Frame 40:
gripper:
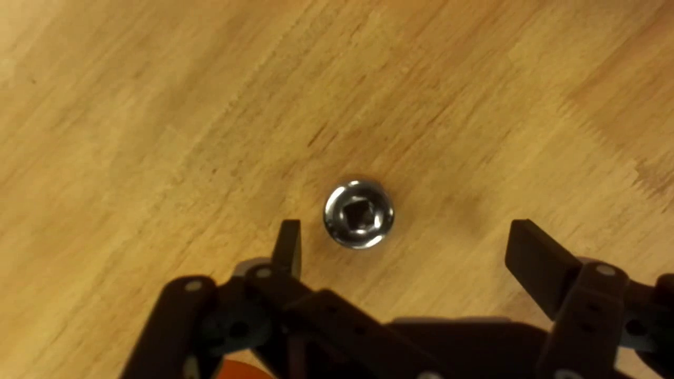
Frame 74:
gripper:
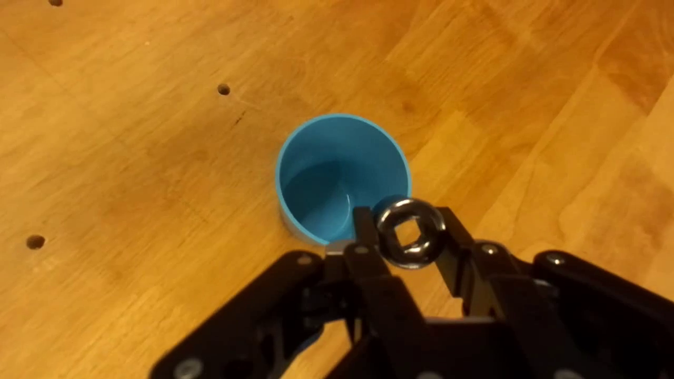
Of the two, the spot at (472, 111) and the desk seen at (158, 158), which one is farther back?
the spot at (472, 111)

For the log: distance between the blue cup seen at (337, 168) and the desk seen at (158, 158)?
12.5 centimeters

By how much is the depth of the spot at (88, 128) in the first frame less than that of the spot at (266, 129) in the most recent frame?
12.2 centimeters

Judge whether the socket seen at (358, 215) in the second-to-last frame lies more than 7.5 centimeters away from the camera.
yes

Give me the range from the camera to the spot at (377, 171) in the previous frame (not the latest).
16.8 centimeters

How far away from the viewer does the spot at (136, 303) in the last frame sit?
24.6 centimeters

